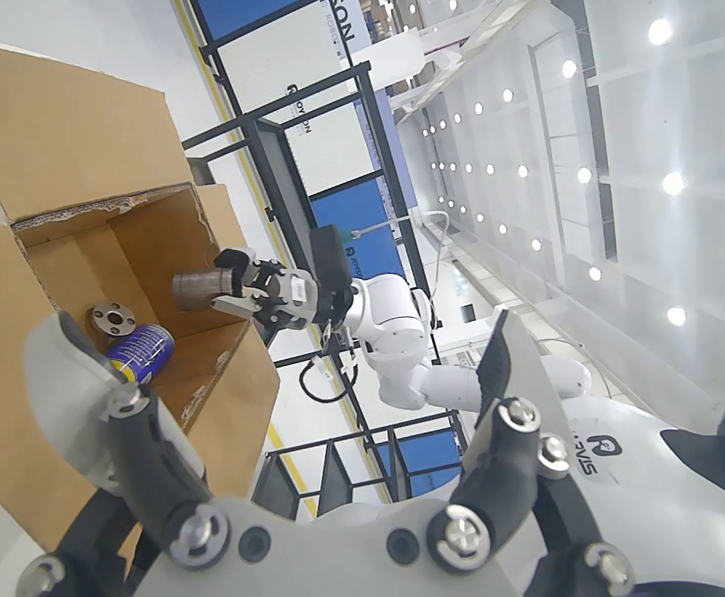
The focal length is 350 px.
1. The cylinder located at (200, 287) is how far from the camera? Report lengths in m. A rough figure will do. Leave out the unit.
0.39
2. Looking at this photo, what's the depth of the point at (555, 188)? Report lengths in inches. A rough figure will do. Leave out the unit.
202
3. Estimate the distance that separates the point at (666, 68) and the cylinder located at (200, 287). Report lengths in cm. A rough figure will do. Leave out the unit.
503
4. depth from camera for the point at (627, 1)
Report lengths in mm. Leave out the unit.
3484
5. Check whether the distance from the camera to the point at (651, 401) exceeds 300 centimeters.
Yes
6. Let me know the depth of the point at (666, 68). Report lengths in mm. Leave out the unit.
3467
